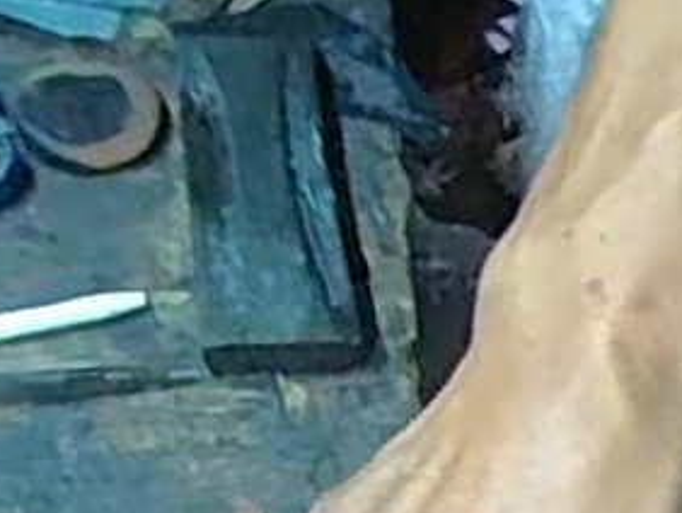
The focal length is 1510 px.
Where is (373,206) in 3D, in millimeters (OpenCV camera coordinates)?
(12, -18, 554)

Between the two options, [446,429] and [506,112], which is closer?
[446,429]

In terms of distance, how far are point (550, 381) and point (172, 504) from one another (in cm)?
18.8

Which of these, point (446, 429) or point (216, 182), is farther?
point (216, 182)

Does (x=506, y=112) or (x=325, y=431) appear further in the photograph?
(x=506, y=112)

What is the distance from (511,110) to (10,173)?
16.58 inches

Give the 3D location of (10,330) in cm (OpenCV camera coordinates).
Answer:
(-10.7, 2.4, 50.0)

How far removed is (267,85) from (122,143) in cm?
5.8

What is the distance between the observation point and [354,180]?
22.10 inches

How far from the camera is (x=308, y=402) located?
49.1 cm

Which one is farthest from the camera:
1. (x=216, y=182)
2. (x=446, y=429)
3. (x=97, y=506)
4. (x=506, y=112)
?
(x=506, y=112)

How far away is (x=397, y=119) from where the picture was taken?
0.588 metres

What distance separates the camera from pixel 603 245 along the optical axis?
0.307 m

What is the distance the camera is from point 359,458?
18.79 inches

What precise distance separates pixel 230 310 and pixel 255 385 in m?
0.025

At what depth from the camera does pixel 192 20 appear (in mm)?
635

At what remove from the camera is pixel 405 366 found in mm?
504

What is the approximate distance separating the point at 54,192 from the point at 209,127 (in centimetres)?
6.0

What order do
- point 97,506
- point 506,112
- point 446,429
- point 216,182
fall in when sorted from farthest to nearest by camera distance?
point 506,112
point 216,182
point 97,506
point 446,429

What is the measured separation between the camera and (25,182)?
0.550m

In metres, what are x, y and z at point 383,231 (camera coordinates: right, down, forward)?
(0.015, -0.009, 0.547)

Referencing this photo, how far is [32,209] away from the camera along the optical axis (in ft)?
1.782

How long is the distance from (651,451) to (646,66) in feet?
0.277
